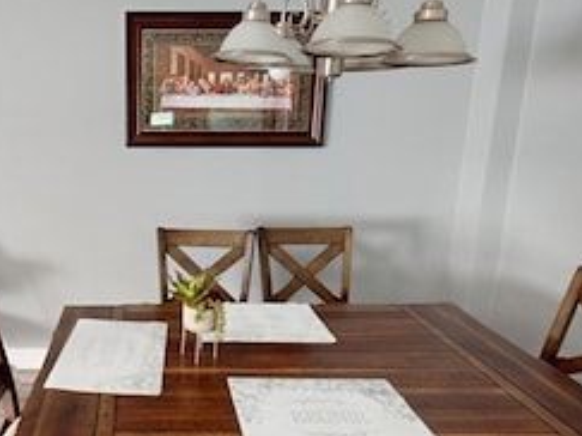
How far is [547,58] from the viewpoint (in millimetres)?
2597

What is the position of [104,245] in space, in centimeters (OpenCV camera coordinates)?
(-100, 14, 242)

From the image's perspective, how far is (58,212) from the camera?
231 cm

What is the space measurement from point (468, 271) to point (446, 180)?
0.48 metres

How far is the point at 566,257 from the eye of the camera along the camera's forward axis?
253 cm

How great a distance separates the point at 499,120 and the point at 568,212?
0.50 m

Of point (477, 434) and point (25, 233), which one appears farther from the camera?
point (25, 233)

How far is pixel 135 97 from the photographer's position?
7.47 ft

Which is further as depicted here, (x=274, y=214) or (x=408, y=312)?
(x=274, y=214)

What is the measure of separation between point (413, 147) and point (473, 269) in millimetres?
691

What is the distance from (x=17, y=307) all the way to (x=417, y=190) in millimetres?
2192

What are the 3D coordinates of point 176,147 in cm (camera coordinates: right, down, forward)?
(-61, -36, 241)

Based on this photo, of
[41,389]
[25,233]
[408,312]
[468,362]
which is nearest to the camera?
[41,389]

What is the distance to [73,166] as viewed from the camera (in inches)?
89.8

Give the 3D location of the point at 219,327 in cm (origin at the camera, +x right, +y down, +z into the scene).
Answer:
(-23, 31, 138)

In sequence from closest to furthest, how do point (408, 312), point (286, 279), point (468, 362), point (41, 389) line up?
point (41, 389), point (468, 362), point (408, 312), point (286, 279)

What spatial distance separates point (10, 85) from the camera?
82.9 inches

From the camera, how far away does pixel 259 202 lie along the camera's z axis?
262 cm

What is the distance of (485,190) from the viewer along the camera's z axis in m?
2.77

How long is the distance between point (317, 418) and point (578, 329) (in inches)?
66.4

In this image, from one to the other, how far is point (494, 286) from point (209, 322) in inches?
74.9

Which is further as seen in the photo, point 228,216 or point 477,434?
point 228,216

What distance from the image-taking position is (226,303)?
5.88 feet
